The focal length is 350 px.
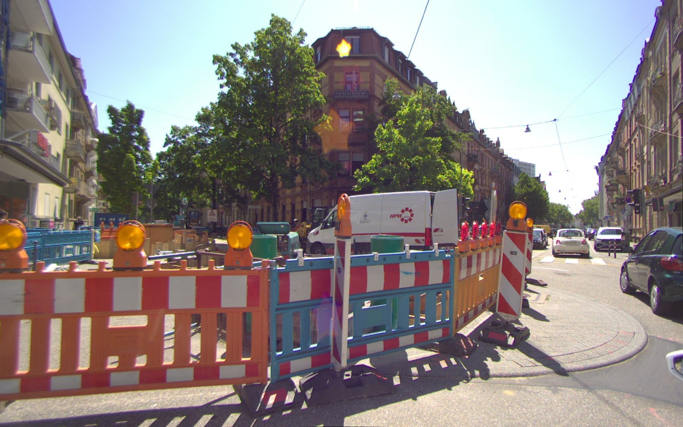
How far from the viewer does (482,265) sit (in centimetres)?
463

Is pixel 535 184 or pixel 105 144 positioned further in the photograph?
pixel 535 184

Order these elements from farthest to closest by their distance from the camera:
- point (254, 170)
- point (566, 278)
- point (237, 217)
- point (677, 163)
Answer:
point (237, 217), point (254, 170), point (677, 163), point (566, 278)

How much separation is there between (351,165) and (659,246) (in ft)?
80.2

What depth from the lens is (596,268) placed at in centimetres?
1259

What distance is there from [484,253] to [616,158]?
2451 inches

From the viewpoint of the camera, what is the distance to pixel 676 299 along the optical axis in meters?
5.56

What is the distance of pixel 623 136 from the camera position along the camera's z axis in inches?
1725

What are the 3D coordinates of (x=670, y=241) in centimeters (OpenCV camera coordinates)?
(564, 41, 605)

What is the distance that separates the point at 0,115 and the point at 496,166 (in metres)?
79.8

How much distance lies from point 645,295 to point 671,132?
21044 mm

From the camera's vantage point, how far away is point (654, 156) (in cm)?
2708

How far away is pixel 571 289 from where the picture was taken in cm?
782

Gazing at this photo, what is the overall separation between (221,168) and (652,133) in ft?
106

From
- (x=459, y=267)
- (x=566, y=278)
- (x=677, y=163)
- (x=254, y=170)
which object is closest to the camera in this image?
(x=459, y=267)

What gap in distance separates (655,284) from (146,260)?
307 inches

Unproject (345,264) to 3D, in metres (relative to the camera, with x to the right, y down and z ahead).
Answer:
(0.02, 0.44, 3.31)

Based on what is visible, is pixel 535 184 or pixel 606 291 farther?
pixel 535 184

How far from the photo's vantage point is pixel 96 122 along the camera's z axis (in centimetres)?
5830

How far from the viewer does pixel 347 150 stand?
3004 cm

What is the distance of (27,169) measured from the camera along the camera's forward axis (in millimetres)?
15343

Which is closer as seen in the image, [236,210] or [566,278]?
[566,278]

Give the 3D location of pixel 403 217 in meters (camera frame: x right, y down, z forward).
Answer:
(2.08, 0.06, 12.29)
